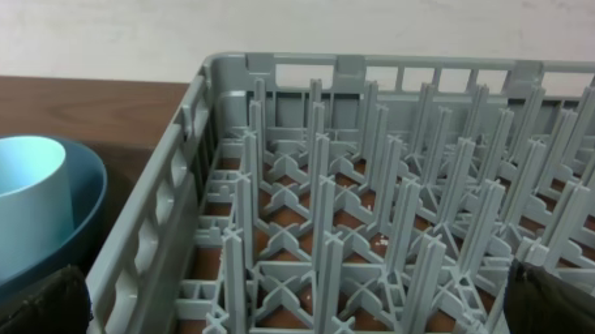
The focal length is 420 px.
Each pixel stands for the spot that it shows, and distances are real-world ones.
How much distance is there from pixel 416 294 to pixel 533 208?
0.185m

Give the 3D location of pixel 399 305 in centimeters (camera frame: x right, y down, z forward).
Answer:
(6.7, 9.0, 28.1)

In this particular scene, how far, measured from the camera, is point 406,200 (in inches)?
10.82

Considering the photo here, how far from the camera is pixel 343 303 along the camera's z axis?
0.927ft

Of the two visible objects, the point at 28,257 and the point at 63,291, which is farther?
the point at 28,257

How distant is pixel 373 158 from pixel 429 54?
0.257 m

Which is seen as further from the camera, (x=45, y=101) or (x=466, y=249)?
(x=45, y=101)

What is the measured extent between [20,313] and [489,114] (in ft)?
1.419

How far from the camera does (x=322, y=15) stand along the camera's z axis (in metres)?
0.552

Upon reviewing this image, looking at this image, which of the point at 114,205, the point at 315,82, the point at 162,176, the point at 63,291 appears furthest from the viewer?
the point at 315,82

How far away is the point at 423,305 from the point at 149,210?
164 millimetres

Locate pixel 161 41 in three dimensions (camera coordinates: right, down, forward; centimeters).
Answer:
(-19.1, -17.7, 58.1)

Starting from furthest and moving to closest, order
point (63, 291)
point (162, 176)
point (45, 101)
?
point (45, 101) > point (162, 176) > point (63, 291)

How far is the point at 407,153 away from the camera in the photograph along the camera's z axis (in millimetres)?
433

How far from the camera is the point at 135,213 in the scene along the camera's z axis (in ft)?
0.719

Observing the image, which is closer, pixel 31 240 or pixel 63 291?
pixel 63 291

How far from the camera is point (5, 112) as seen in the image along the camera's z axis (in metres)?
0.517

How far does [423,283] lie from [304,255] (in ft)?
0.331

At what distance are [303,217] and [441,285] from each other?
0.117m

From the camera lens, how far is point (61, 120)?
0.506 metres

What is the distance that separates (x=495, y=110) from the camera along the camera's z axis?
42.2 centimetres

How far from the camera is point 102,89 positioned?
58.9 cm

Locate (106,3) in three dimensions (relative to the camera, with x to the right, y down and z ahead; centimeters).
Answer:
(-25.9, -22.2, 55.6)
